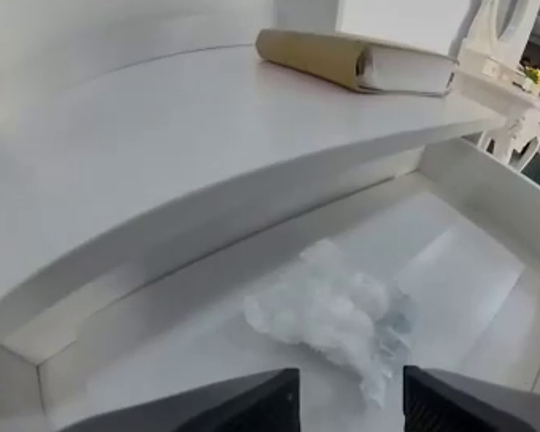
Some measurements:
Q1. Is the gap between the camera and point (478, 239) smaller than 4 inches? Write 1 for yes and 0 for no.
A1. 0

Q2. Is point (512, 302) nearer the camera than point (464, 218), or is it the reverse? Reply in plain English.
A2. Should be point (512, 302).

Q3. Depth order question: does point (312, 97) come after point (285, 404) going away from the camera? Write 1 for yes and 0 for no.
A3. 1

Q4. Looking at this photo, what's the depth of point (331, 208)? Reply in plain English.
A4. About 10.1 inches.

Q5. What depth does the camera see point (289, 413) at? Reply in plain English.
A5. Its depth is about 3.0 inches.

